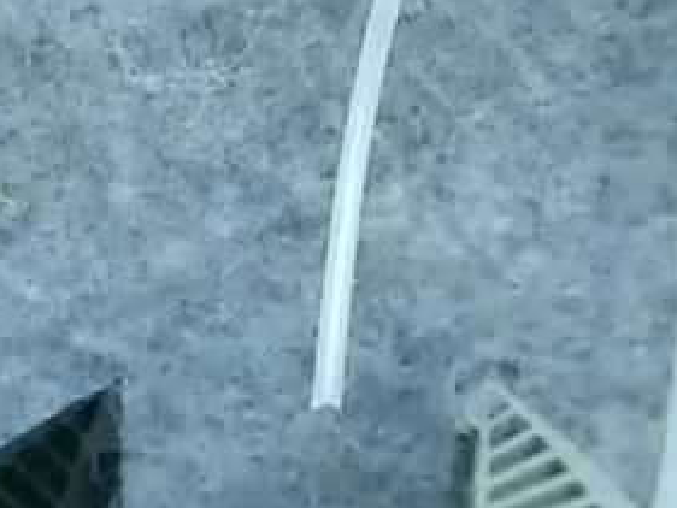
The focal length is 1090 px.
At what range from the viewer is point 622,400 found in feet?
0.533

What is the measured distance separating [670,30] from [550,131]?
2.2 cm

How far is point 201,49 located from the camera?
0.166 metres

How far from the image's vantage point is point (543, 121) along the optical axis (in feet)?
0.541

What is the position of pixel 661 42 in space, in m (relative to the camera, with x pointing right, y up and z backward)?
(0.045, 0.030, -0.165)

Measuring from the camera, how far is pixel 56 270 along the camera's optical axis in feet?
0.540

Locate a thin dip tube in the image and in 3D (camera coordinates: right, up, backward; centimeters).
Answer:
[384, 44], at (0.7, 3.1, -16.6)

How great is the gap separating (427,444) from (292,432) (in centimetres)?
2.0

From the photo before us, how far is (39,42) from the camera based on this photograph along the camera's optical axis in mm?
167

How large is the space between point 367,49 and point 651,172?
4.4cm

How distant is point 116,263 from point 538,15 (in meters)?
0.072

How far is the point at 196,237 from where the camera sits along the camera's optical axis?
16.4cm

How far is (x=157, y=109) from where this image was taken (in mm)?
166

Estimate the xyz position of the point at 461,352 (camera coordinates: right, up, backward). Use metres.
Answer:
(0.018, -0.014, -0.163)

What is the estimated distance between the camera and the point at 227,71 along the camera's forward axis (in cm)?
16.6
